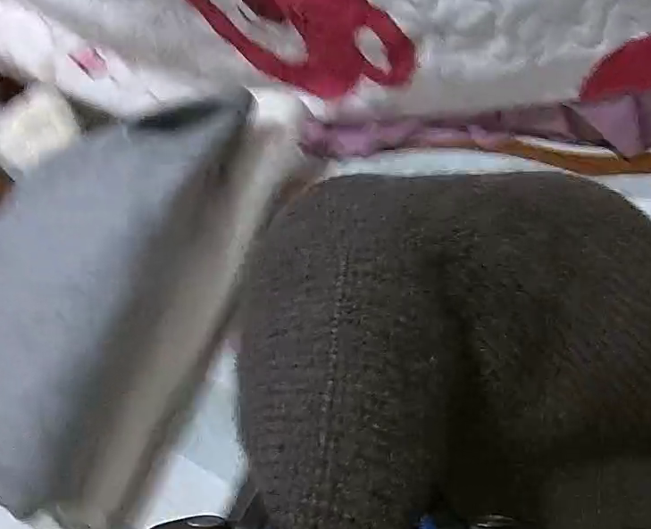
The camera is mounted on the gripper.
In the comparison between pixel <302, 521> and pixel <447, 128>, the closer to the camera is pixel <302, 521>.
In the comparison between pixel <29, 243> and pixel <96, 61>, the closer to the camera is pixel <29, 243>.
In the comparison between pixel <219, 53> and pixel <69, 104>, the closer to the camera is pixel <219, 53>.
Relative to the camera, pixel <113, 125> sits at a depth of 575mm.
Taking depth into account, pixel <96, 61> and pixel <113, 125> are 229mm apart.
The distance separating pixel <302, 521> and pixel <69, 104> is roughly 785mm.
